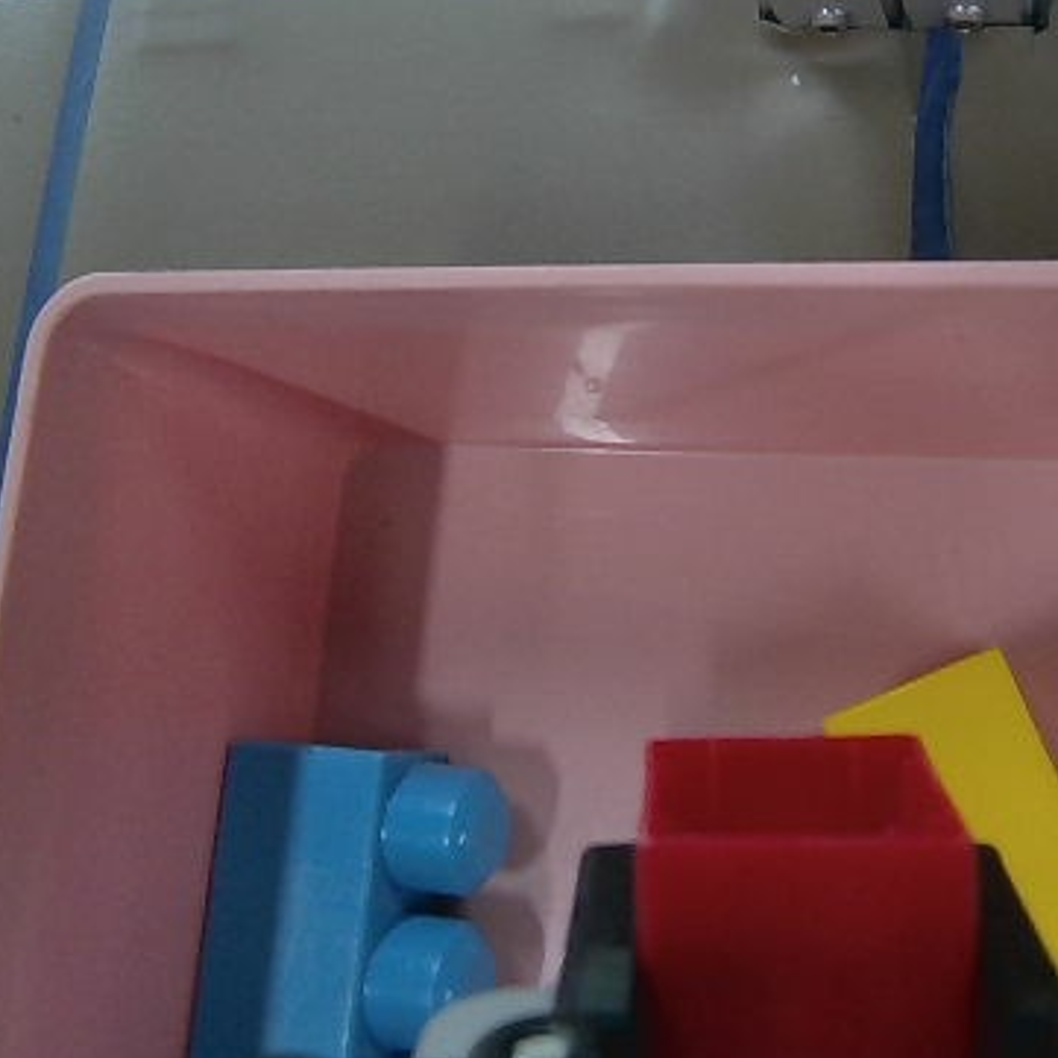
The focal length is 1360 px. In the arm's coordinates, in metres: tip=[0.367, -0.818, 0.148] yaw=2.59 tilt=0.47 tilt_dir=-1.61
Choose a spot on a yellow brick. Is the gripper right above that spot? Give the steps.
Yellow brick: at (971, 722)
Spot straight below the gripper: (789, 927)
Error right in the picture ≈ 0.017 m
Error up in the picture ≈ 0.031 m
Picture right, in the arm's axes = (cos(yaw), sin(yaw)) = (cos(2.59), sin(2.59)) = (-0.852, 0.524)
Picture up, in the arm's axes = (-sin(yaw), cos(yaw)) = (-0.524, -0.852)
Move = error right * picture right + error up * picture up = 0.017 * (-0.852, 0.524) + 0.031 * (-0.524, -0.852) = (-0.031, -0.018) m
Goal = tip + move = (0.367, -0.818) + (-0.031, -0.018) = (0.336, -0.836) m
Distance to move = sqrt((-0.031)^2 + (-0.018)^2) = 0.036 m
Lined up (within 0.02 m)? 0.036 >= 0.02, so no
